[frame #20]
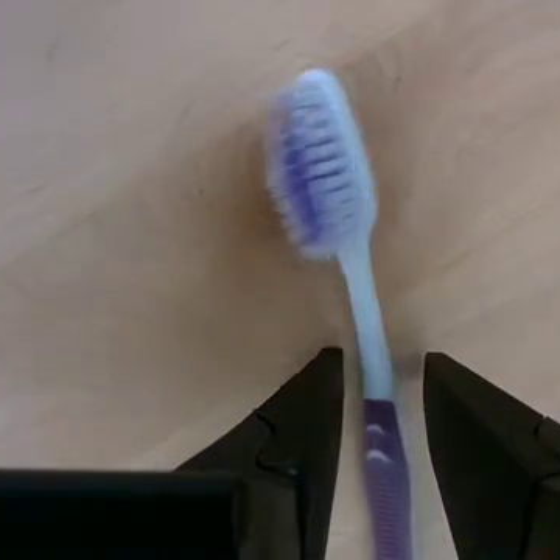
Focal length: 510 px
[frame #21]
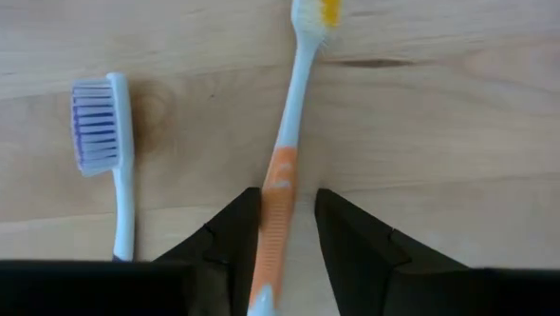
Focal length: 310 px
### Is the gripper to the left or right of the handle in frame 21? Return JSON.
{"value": "right"}

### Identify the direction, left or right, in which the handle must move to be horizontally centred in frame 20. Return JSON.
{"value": "left"}

